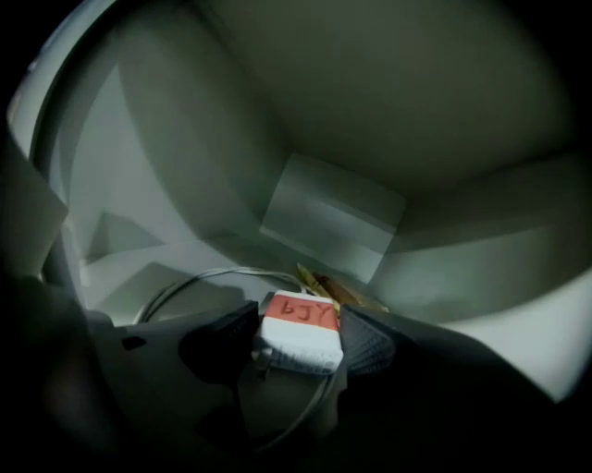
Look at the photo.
<question>Judge whether pixel (291, 199) lies more than 700 millimeters away from the camera. (Y/N)</question>
<answer>N</answer>
<question>which of pixel (325, 228) and pixel (310, 126) does the camera see from farther away</question>
<answer>pixel (325, 228)</answer>
<question>Is pixel (193, 220) less than 130 millimeters from the camera? (Y/N)</question>
<answer>N</answer>
<question>is pixel (274, 265) closer than 550 millimeters to the camera
(Y/N)</question>
<answer>Y</answer>
